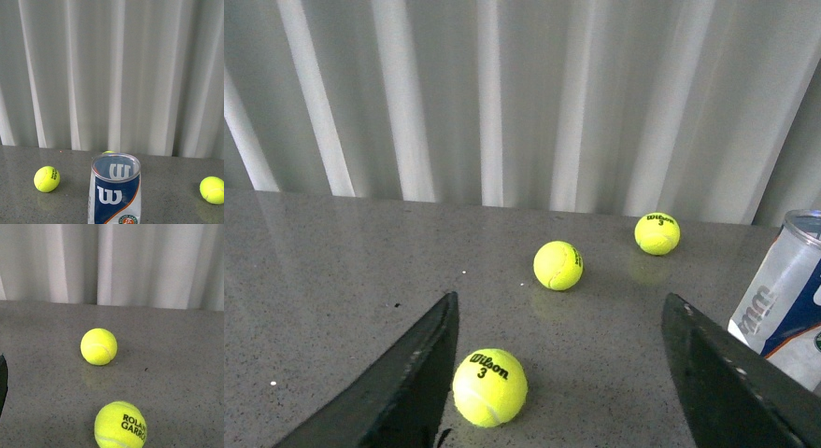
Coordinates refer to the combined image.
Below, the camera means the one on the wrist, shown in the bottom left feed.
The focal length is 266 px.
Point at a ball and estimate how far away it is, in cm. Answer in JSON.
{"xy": [120, 430], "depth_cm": 31.9}
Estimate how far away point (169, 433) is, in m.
0.377
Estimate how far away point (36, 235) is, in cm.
64.1
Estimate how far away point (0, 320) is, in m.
0.625
